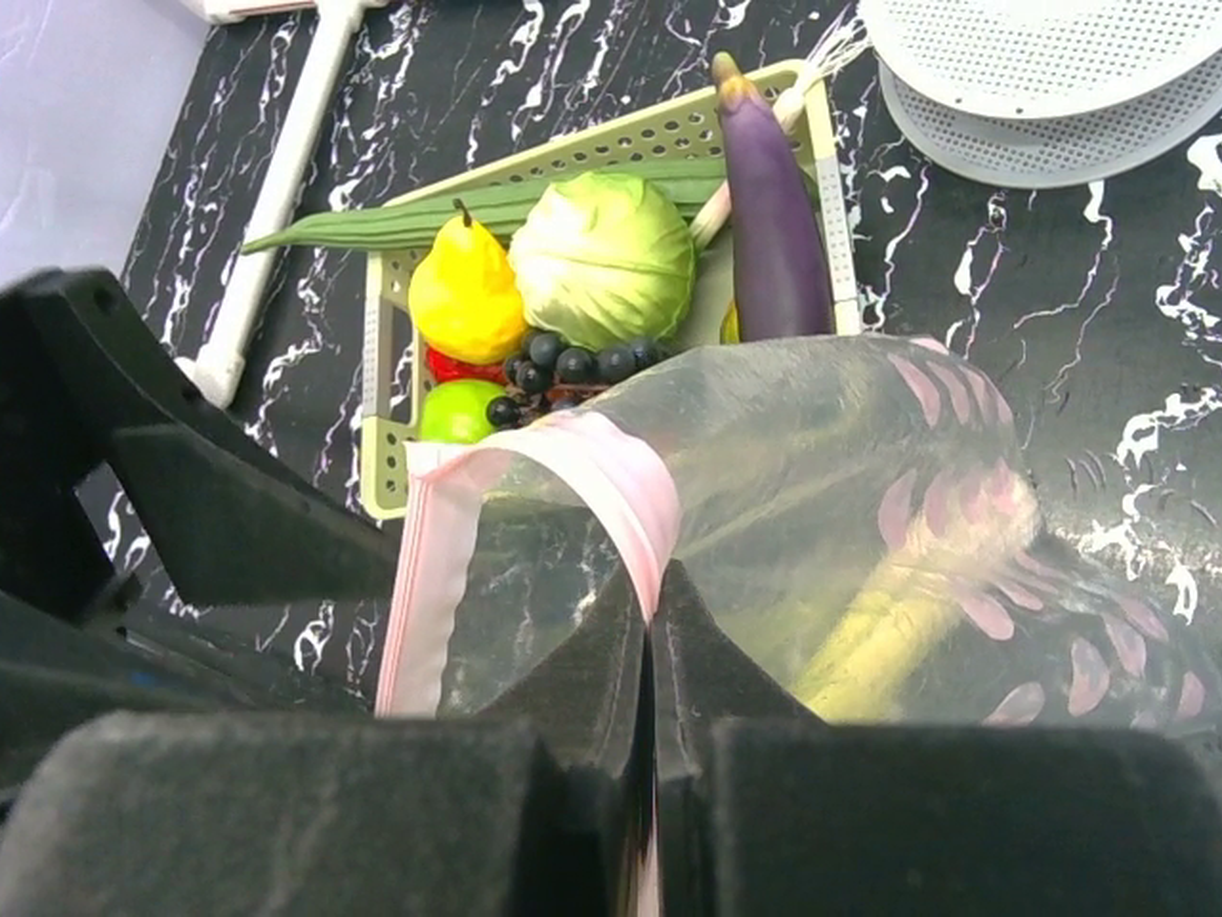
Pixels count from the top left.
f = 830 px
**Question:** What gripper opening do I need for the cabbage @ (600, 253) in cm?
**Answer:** ~9.3 cm

